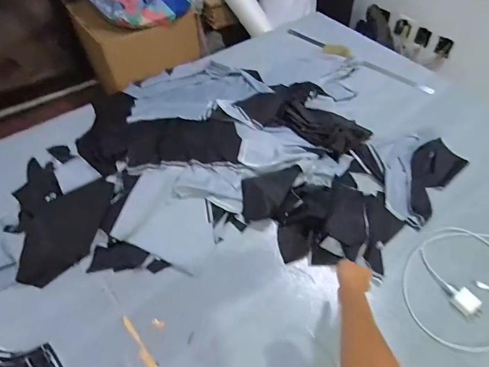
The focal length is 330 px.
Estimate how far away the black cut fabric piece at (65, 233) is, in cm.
78.5
